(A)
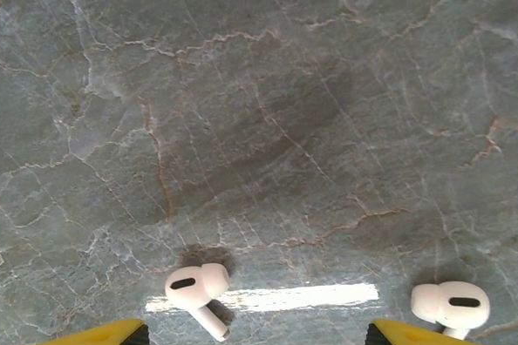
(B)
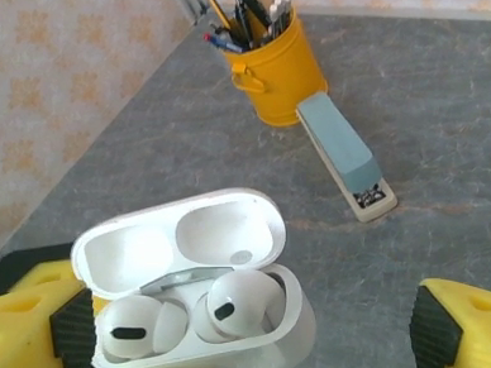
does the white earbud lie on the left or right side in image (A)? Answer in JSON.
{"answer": "right"}
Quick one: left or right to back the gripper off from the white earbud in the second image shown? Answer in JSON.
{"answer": "right"}
